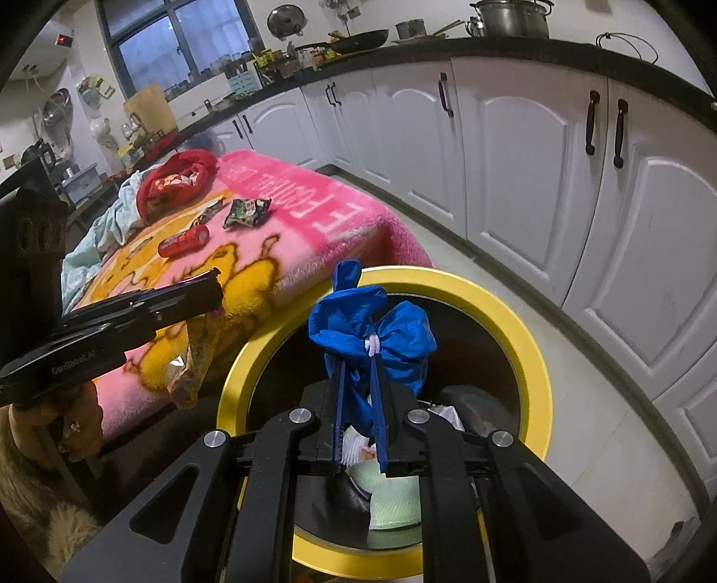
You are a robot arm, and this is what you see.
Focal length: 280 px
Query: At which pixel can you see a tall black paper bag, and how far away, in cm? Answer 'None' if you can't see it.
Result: None
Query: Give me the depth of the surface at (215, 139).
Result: 124.0 centimeters
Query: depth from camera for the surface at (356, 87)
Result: 86.6 centimeters
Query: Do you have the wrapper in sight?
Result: Yep
